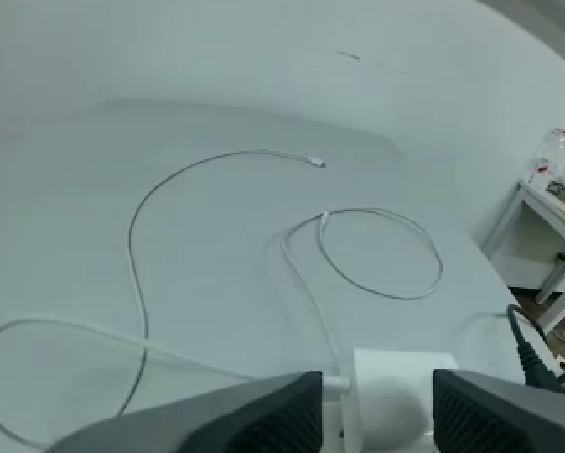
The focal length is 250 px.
* **distance from camera to the spot at x=523, y=262 (m):** 1.014
* **the spot at x=295, y=130 camera depth (m):** 0.703
* **farther target (the spot at x=155, y=166, the spot at x=200, y=388):** spot at x=155, y=166
* **point-to-point distance the spot at x=196, y=56–the spot at x=155, y=166 (m):** 0.662
* **the spot at x=508, y=368 range from camera (m):** 0.145
* **lens-to-spot at x=196, y=56 distance (m):** 0.852
